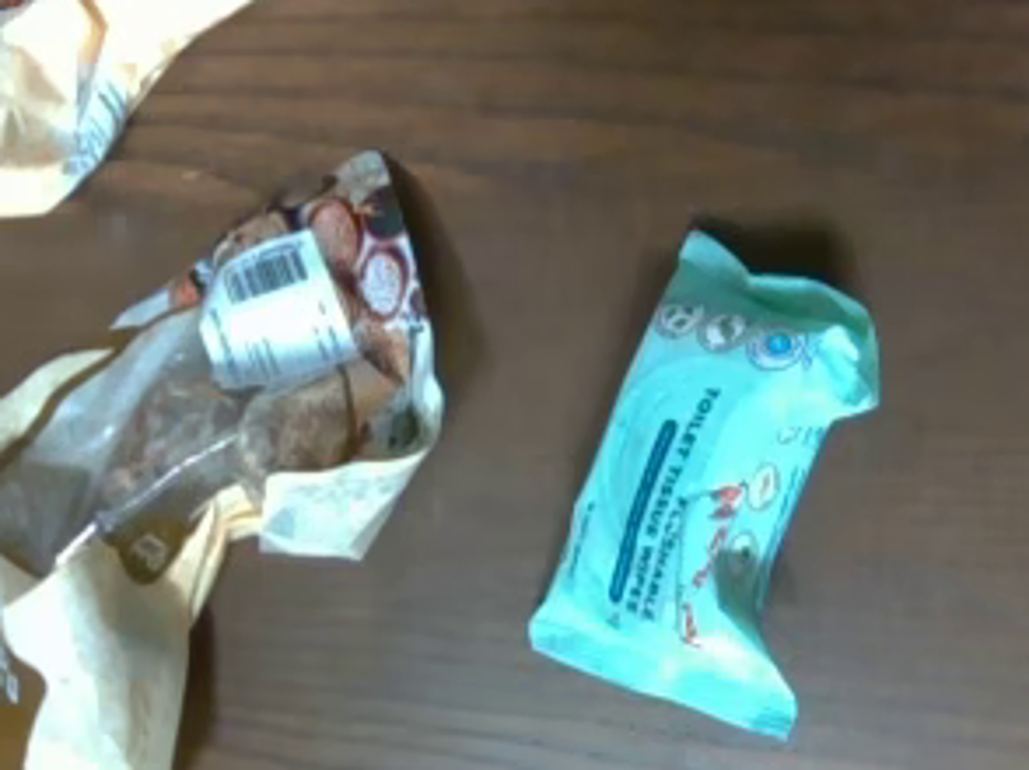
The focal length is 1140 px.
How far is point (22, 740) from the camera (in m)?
0.337
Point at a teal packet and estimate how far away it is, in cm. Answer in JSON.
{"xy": [761, 355], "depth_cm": 27.9}
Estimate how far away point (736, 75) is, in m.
0.324
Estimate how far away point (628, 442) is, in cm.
29.9
